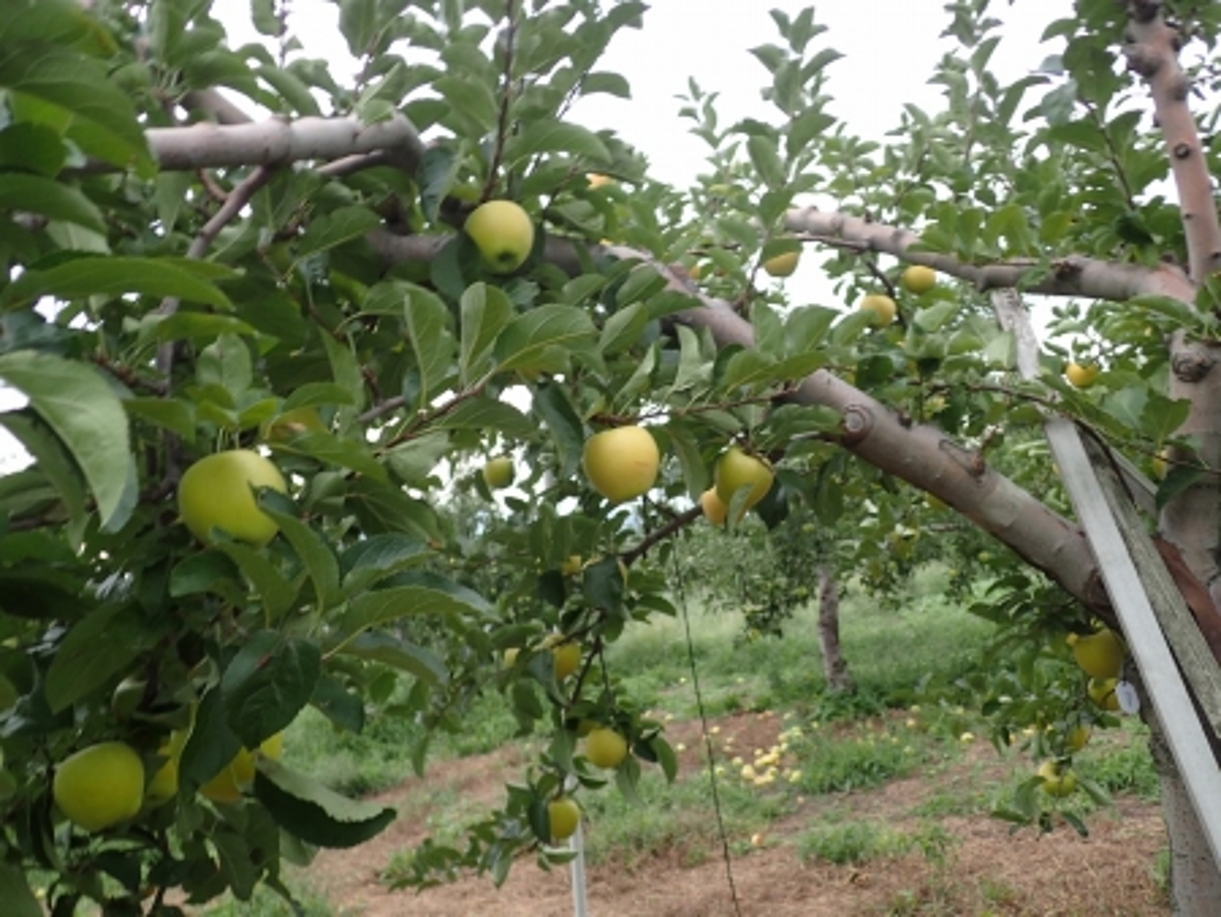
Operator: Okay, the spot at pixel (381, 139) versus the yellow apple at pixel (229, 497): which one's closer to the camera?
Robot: The yellow apple at pixel (229, 497)
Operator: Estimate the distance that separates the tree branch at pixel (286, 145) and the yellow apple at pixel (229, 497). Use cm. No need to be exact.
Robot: Roughly 37 centimetres
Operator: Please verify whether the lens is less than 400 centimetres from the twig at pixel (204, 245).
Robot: Yep
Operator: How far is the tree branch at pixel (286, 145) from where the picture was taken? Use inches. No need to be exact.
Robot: Roughly 61 inches
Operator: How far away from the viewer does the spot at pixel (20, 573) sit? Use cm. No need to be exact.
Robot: Roughly 147 centimetres
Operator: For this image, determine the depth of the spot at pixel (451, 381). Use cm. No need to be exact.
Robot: Roughly 150 centimetres
